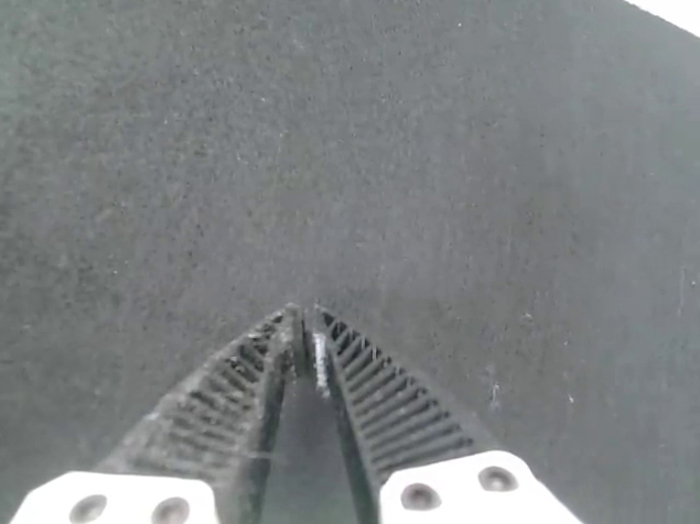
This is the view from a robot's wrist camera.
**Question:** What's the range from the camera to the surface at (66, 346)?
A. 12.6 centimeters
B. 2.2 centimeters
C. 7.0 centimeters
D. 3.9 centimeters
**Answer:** A

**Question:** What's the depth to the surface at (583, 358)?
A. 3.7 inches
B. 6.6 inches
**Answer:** B

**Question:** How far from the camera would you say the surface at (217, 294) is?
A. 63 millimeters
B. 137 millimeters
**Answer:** B

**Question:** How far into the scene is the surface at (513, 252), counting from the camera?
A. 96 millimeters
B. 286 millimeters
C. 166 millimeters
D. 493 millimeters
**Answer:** C

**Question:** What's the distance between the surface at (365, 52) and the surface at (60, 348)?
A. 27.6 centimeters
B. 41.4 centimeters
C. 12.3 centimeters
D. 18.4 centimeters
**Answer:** C

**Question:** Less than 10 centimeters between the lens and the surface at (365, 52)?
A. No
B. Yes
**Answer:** A

